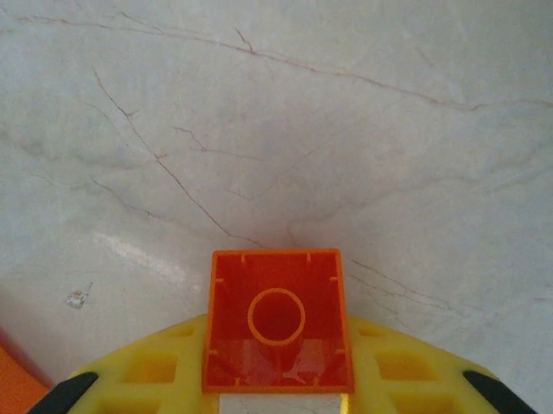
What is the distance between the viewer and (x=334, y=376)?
0.222 feet

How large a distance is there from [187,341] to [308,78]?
0.071m

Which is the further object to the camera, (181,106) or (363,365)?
(181,106)

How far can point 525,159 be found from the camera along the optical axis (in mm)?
88

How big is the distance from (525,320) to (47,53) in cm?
15.5

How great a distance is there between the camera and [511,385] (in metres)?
0.099

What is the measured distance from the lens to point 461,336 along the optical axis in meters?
0.097

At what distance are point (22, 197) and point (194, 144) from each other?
5.8 centimetres

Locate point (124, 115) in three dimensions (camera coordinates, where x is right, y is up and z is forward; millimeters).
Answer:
(-42, 27, 96)

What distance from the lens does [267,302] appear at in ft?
0.254

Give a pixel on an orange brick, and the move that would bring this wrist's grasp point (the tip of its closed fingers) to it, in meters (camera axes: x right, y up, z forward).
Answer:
[277,319], offset (0.000, 0.007, -0.007)

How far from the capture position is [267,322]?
84 mm

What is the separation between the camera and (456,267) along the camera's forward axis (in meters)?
0.094

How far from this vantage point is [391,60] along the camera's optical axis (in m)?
0.087

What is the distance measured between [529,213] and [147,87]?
110 mm

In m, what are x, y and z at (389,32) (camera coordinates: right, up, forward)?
(0.030, 0.045, 0.086)

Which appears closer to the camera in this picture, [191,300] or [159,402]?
[159,402]
